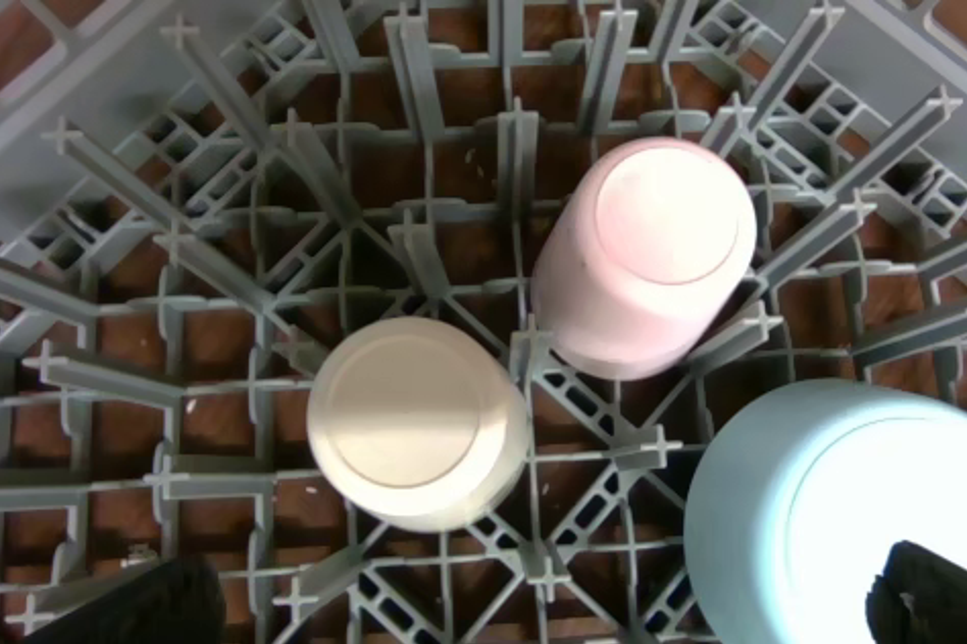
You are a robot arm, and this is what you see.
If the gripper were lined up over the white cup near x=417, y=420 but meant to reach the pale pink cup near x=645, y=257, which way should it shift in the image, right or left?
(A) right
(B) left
A

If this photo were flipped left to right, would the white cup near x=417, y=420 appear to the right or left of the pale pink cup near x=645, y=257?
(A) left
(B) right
B

